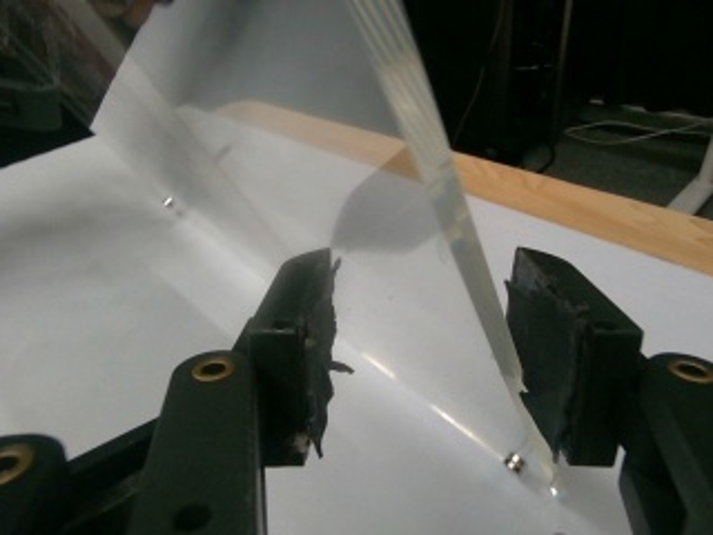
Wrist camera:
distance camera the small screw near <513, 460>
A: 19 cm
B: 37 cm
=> A
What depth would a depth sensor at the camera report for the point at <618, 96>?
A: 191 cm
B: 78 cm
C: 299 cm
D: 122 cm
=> A
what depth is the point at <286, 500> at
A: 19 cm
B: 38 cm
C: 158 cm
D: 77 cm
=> A
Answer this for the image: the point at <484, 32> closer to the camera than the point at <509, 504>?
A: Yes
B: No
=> B
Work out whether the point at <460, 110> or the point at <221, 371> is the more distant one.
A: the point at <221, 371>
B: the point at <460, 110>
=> B
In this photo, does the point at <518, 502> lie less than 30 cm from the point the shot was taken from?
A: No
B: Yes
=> B
